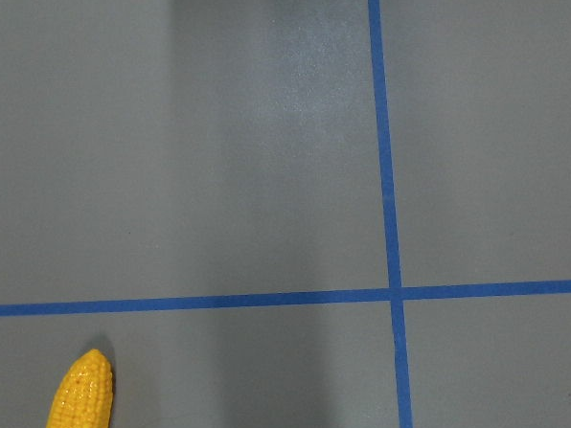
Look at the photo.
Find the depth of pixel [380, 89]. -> It's 38 cm away.
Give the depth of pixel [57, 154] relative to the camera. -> That's 41 cm.
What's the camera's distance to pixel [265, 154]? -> Roughly 38 cm from the viewpoint.
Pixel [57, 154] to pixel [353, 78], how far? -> 28 cm
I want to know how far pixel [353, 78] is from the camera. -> Pixel [353, 78] sits about 38 cm away.
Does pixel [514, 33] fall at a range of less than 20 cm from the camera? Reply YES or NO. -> NO
